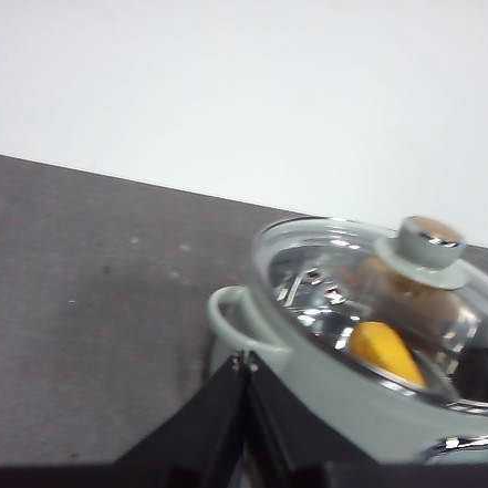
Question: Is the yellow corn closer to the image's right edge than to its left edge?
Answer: Yes.

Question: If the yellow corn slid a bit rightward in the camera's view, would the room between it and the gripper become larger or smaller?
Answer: Larger.

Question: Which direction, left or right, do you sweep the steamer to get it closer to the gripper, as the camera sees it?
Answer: Left.

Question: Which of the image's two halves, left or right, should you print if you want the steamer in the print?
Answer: Right.

